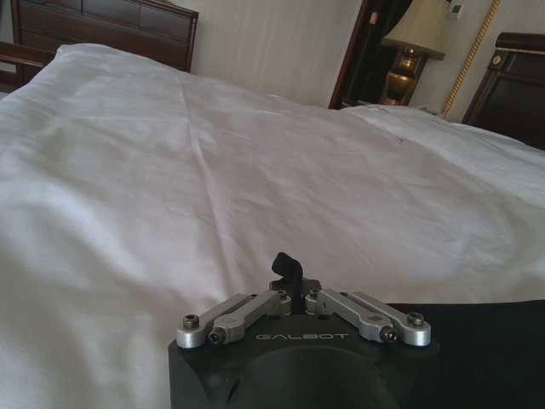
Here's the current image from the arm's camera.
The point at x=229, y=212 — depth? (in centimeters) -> around 34.7 cm
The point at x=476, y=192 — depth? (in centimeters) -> around 78.4 cm
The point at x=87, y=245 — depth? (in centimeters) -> around 26.1 cm
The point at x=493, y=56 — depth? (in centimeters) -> around 192.0 cm
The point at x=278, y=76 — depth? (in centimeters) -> around 337.7 cm
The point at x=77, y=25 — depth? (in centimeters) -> around 228.0 cm
